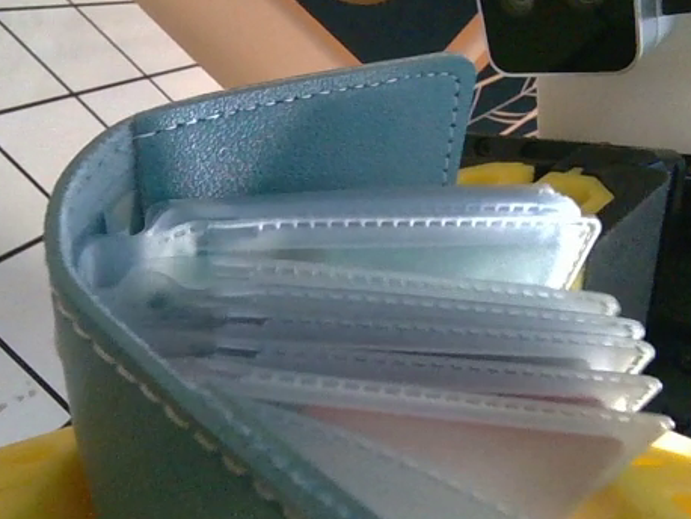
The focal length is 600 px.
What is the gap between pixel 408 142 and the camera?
0.095 meters

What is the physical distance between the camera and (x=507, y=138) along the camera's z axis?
0.172 metres

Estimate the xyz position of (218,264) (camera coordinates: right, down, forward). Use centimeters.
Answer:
(-1.6, 0.1, 7.6)

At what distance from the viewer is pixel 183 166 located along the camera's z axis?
8.0 cm

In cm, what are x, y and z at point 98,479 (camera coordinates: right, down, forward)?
(-2.9, 2.6, 7.0)

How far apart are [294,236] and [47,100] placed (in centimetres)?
45.0

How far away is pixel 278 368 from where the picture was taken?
6.9cm

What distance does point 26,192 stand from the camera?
0.383 metres

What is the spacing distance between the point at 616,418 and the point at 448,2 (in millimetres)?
601

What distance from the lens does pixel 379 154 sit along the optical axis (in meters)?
0.093

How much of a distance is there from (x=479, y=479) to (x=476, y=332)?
0.017m

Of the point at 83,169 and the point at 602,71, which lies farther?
the point at 602,71

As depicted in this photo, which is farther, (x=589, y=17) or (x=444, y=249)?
(x=589, y=17)

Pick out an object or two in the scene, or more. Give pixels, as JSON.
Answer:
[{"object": "clear sleeves", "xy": [412, 311]}]

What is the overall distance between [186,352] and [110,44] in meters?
0.568

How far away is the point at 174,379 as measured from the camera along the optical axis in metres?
0.054

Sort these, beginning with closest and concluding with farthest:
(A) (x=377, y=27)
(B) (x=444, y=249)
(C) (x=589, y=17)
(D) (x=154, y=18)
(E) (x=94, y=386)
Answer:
(E) (x=94, y=386), (B) (x=444, y=249), (C) (x=589, y=17), (A) (x=377, y=27), (D) (x=154, y=18)

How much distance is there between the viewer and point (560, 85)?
166 mm
